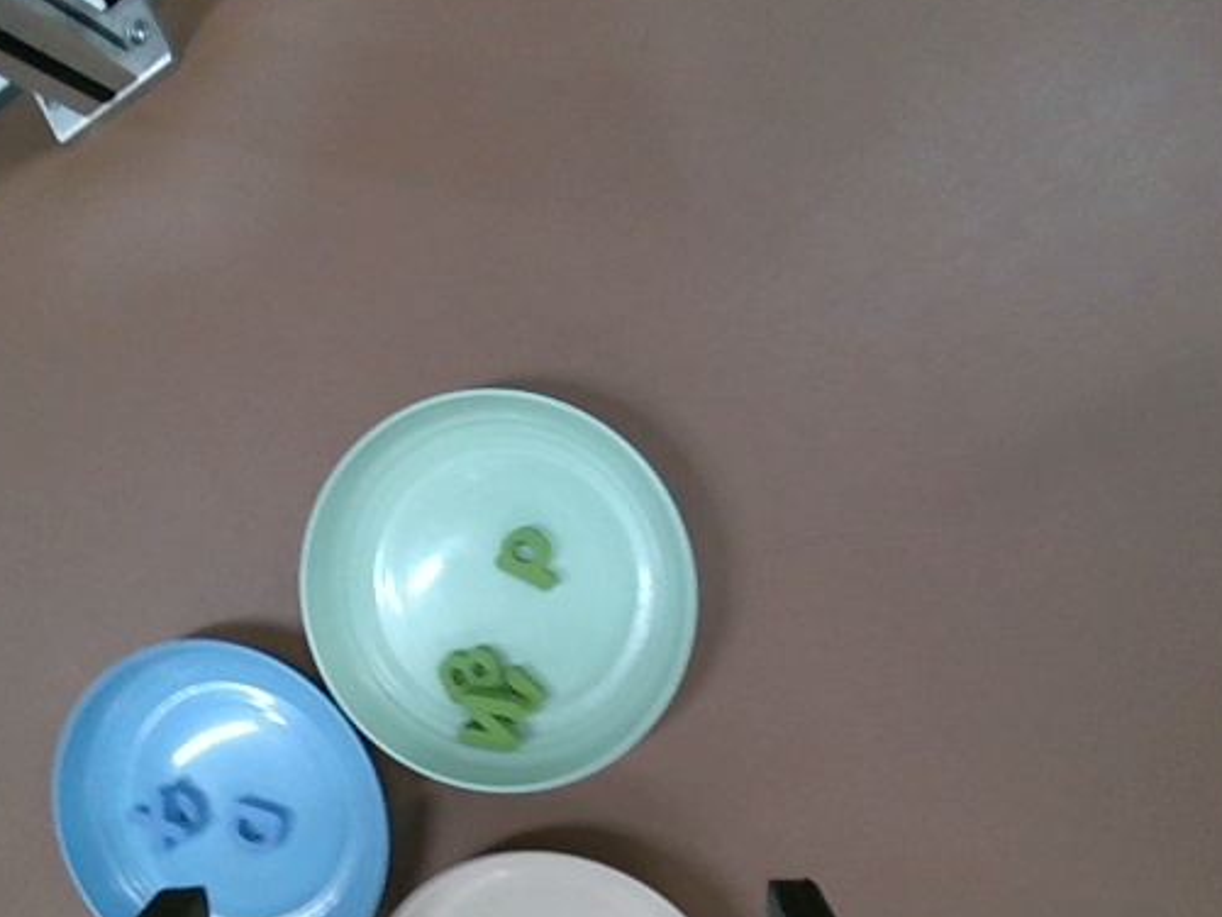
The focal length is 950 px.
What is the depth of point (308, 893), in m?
0.523
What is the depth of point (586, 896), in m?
0.486
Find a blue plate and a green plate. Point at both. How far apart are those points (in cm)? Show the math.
Blue plate: pixel (206, 769), depth ≈ 52.9 cm
Green plate: pixel (408, 586), depth ≈ 49.1 cm
Gap across the image ≈ 15.9 cm
Depth gap = 52.9 - 49.1 = 3.8 cm
Total distance = √(gap across the image² + depth gap²) = √(15.9² + 3.8²) = 16.3 cm
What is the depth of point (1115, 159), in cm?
40.8
